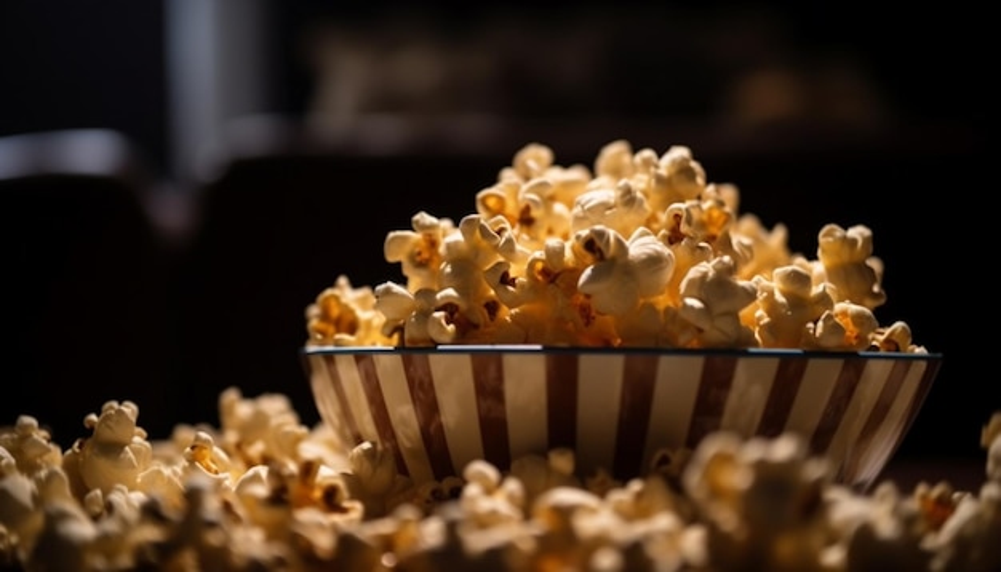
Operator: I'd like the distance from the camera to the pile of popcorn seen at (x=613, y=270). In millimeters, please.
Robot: 647 millimeters
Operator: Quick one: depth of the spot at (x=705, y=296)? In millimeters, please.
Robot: 652 millimeters
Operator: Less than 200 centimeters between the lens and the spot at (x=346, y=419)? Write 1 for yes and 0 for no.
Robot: 1
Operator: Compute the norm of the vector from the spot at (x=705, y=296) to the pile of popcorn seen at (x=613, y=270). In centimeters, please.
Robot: 3.0 centimeters
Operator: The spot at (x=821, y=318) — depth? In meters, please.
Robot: 0.674 meters
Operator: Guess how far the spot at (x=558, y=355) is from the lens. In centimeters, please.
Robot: 64.5 centimeters
